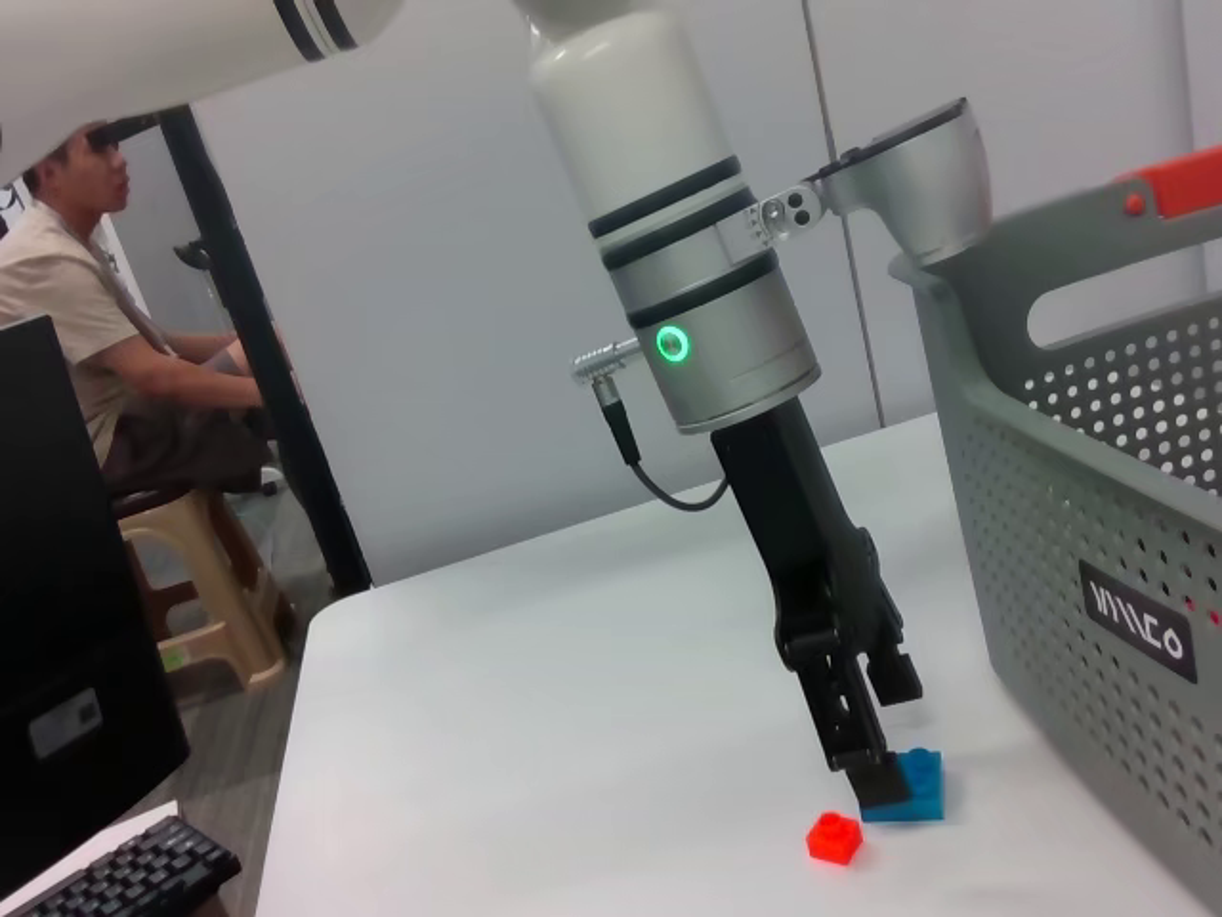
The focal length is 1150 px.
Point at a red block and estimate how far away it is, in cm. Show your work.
Pixel: (831, 837)
Edges: (810, 830), (859, 846)
Apparent span = sqrt((859 - 810)^2 + (846 - 830)^2) = 52 px
Real span ≈ 1.9 cm
Depth = focal length * real span / apparent span = 1150 * 1.9 / 52 = 42.0 cm
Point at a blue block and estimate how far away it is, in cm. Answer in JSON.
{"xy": [917, 786], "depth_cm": 45.3}
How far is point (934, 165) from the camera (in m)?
0.38
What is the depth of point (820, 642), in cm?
41.5
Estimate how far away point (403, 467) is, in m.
0.82
